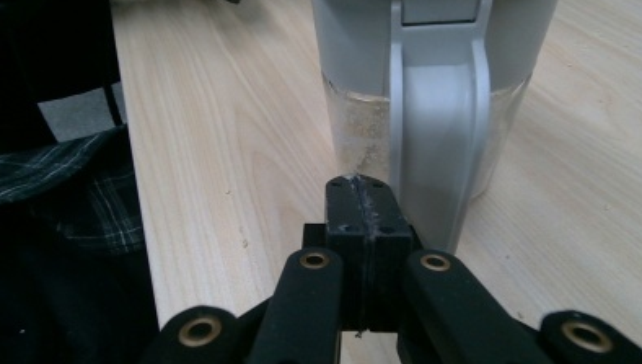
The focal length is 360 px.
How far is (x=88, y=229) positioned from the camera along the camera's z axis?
0.290 metres

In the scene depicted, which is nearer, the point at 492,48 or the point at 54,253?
the point at 492,48

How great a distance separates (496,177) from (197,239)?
14.7cm

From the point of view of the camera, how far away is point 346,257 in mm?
75

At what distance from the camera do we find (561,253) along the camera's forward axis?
0.144 metres

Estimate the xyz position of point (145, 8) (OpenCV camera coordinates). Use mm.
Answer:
(-171, -169, 340)

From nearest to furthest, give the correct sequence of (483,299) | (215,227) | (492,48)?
(483,299), (492,48), (215,227)

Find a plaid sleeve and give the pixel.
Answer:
(54, 193)

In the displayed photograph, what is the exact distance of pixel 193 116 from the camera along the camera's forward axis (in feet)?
0.752

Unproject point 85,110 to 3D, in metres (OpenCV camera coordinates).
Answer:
(-0.903, -0.275, 1.340)

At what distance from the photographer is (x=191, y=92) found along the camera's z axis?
24.6 centimetres

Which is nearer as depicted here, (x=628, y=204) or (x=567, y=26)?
(x=628, y=204)

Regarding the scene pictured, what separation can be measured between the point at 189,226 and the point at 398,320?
13.2cm

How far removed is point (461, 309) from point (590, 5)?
0.282 metres

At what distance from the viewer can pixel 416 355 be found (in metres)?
0.068

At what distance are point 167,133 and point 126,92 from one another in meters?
0.066

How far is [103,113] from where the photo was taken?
131.0 centimetres

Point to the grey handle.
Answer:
[439, 128]

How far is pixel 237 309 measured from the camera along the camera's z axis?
0.149 meters
